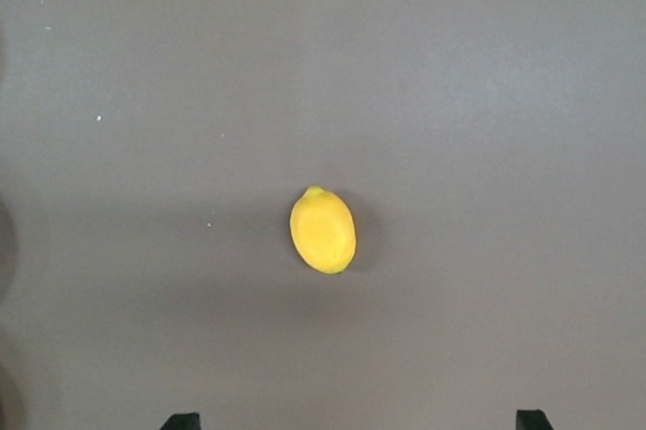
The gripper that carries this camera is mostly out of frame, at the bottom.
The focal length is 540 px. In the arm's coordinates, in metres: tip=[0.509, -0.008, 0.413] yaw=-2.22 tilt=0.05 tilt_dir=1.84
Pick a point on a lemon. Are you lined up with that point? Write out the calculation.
Lemon: pixel (322, 221)
Where the gripper would land: (390, 223)
Gap right in the picture ≈ -0.066 m
Gap up in the picture ≈ 0.010 m
Picture right, in the arm's axes = (cos(yaw), sin(yaw)) = (cos(-2.22), sin(-2.22)) = (-0.605, -0.797)
Picture up, in the arm's axes = (-sin(yaw), cos(yaw)) = (0.797, -0.605)
Move = gap right × picture right + gap up × picture up = -0.066 × (-0.605, -0.797) + 0.010 × (0.797, -0.605) = (0.048, 0.047) m
New position = tip + move = (0.509, -0.008) + (0.048, 0.047) = (0.557, 0.039) m
Length of the move = √(0.048² + 0.047²) = 0.067 m
Lined up (within 0.02 m)? 0.067 ≥ 0.02, so no
